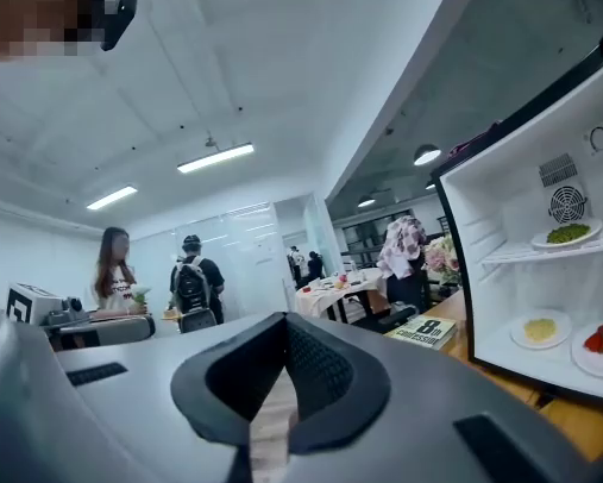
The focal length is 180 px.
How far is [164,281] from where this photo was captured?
9.990 ft

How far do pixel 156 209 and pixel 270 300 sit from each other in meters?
3.188

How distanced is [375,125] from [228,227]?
118.28 inches

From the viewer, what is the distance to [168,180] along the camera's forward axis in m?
3.288

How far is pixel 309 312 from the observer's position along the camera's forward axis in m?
1.656

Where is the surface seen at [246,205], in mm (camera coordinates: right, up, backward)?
(-1105, 732, -3478)

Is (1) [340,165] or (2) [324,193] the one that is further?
(2) [324,193]

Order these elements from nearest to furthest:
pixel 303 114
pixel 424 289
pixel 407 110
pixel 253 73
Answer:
pixel 424 289 < pixel 253 73 < pixel 407 110 < pixel 303 114

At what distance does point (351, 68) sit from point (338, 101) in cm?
53.0

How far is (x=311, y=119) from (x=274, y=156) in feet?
3.654

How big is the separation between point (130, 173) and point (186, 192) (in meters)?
1.320

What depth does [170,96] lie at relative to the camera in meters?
1.748

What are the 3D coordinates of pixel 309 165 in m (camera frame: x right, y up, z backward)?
(0.199, 1.657, -3.752)

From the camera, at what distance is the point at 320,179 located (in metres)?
3.734

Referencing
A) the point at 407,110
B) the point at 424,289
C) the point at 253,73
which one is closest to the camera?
the point at 424,289

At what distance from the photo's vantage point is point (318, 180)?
3.687 metres

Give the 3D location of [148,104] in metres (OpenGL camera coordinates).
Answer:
(-2.239, 2.012, -1.664)

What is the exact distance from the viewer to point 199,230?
3293mm

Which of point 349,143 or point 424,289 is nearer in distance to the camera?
point 424,289

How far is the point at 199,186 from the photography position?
3.438m

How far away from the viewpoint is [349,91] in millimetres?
1637

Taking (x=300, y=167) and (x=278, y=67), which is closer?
(x=278, y=67)

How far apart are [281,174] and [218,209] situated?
5.009ft
